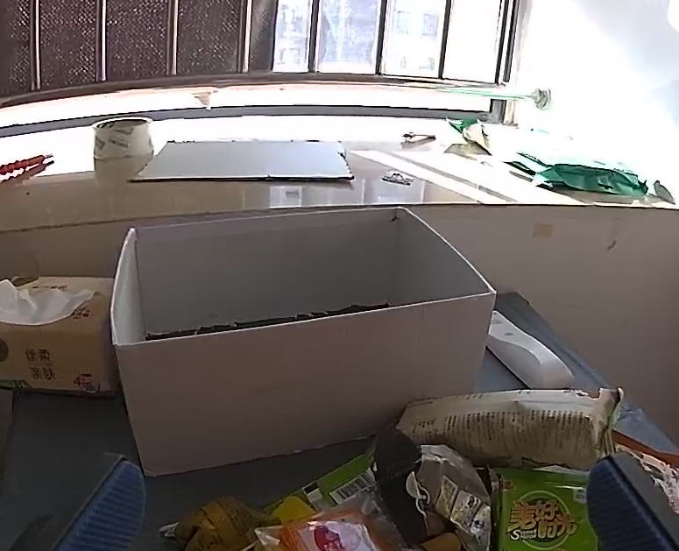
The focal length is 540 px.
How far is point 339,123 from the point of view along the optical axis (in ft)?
3.343

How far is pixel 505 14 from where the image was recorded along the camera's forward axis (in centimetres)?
103.1

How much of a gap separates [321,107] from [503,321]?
63.6 centimetres

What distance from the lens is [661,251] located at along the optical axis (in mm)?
742

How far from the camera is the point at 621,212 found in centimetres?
68.6

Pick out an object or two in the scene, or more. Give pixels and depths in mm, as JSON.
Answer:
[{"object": "tissue pack", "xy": [45, 343], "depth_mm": 414}, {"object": "windowsill", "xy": [239, 194], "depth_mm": 604}, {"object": "pale long bag", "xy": [511, 417], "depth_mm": 342}, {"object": "grey table", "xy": [63, 448], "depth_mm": 386}, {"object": "open white box", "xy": [293, 343], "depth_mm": 358}, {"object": "green seaweed pack", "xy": [541, 540], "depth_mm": 299}]

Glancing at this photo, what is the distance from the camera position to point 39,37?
78.2 cm

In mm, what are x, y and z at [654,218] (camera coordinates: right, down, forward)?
(470, -91, 708)

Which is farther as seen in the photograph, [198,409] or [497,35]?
[497,35]

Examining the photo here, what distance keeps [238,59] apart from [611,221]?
0.678 metres

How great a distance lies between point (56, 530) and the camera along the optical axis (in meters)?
0.077

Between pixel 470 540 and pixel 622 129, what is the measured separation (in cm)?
81.2

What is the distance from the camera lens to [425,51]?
0.974m

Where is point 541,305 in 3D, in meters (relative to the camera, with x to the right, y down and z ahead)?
(0.282, 0.040, 0.718)

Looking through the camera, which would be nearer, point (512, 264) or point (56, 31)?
point (512, 264)

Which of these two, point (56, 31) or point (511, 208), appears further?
point (56, 31)

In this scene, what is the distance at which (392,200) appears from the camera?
60.9 cm

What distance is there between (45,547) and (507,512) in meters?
0.308
